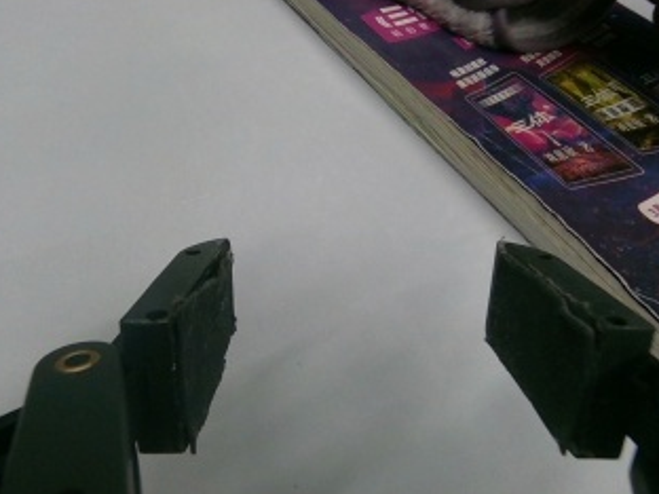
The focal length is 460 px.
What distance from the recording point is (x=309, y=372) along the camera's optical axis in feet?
0.396

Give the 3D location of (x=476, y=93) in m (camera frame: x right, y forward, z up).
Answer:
(0.063, 0.197, 0.065)

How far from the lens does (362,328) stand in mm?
131

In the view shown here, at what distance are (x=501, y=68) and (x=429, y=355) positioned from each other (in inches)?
5.94

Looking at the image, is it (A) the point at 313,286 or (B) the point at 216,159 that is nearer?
(A) the point at 313,286

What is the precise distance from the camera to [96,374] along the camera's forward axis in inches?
2.34

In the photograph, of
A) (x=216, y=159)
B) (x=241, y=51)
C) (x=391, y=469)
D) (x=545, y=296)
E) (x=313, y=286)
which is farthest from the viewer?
(x=241, y=51)

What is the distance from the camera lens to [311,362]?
0.402 feet

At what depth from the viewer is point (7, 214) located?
0.443ft

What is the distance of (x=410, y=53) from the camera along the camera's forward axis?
207mm

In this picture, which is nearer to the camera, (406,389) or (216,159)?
(406,389)

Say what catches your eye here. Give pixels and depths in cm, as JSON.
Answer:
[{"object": "towel", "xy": [503, 15], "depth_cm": 21.7}]

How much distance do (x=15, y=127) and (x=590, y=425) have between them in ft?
0.613

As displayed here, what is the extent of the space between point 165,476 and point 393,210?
4.13 inches

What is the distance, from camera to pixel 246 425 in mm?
110

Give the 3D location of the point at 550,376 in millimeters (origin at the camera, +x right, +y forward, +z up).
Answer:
(38, 80, -23)

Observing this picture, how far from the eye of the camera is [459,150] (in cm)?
17.5

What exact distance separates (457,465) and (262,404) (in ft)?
0.164
